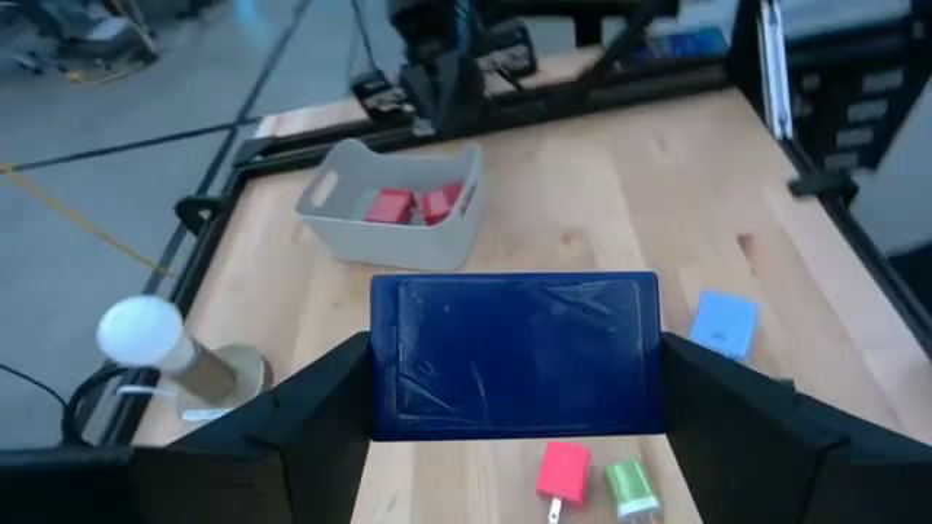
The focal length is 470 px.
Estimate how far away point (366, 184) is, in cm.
61.6
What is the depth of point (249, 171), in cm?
73.0
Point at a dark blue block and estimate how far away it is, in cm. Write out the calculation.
Location: (519, 354)
Opposite edges: (375, 358), (659, 352)
Size in pixels = √((659 - 375)² + (358 - 352)²) = 284 px
Real size ≈ 5.9 cm
Distance = focal length · real size / size in pixels = 470 · 5.9 / 284 = 9.8 cm
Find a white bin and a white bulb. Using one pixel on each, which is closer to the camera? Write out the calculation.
White bin: at (428, 248), depth ≈ 49.1 cm
White bulb: at (143, 339), depth ≈ 37.9 cm
Comparison: 37.9 < 49.1
Answer: white bulb
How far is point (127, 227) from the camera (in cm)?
223.7
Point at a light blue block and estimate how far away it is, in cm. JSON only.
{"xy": [725, 315], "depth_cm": 39.9}
